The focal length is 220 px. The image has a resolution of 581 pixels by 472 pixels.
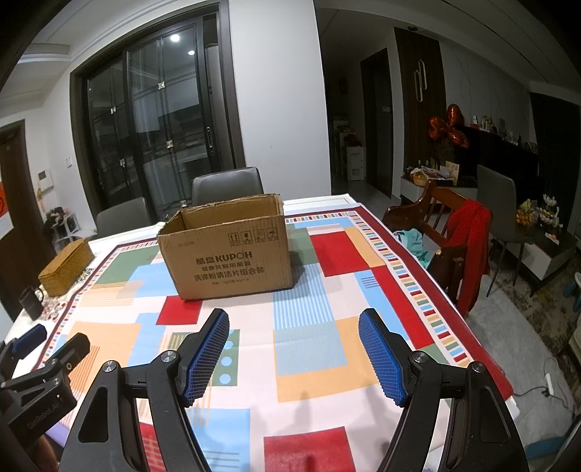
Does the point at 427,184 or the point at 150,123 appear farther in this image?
the point at 150,123

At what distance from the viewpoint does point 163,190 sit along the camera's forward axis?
5.220 feet

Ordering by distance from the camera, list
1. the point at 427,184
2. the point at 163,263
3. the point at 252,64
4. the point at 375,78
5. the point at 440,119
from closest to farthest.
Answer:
the point at 163,263, the point at 427,184, the point at 252,64, the point at 440,119, the point at 375,78

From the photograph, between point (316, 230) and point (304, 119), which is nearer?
point (316, 230)

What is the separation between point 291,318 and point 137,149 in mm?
1874

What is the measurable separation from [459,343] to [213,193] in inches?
44.77

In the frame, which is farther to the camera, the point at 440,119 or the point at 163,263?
the point at 440,119

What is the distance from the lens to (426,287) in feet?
1.263

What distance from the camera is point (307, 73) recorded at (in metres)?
1.151

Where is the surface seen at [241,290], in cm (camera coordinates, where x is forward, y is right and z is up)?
(41.5, -10.0, -7.7)

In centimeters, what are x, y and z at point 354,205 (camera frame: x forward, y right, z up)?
(77.3, 21.6, 15.9)

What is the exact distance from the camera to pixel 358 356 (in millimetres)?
289

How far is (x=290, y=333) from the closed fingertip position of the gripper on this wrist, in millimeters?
231

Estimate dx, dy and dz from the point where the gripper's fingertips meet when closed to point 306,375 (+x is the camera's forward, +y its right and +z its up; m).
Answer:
(0.144, 0.016, -0.136)

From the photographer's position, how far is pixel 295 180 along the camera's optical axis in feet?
5.116

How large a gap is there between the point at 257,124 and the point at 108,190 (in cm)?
154.8

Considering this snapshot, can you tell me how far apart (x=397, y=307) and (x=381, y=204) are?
8.449ft

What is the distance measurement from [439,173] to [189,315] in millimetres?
2705

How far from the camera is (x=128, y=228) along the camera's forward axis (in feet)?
2.928

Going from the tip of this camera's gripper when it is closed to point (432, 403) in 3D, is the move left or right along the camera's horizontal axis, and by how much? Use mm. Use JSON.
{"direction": "right", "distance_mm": 44}

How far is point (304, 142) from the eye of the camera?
55.93 inches

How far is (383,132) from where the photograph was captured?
2628 millimetres

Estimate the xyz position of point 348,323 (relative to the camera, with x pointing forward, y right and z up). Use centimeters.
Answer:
(34.5, 8.9, -12.0)

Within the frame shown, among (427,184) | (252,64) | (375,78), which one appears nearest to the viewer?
(427,184)

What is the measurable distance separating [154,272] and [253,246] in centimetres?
35.3

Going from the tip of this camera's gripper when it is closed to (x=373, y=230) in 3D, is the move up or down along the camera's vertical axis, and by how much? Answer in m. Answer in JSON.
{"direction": "up", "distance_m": 0.093}

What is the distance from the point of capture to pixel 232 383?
10.51 inches
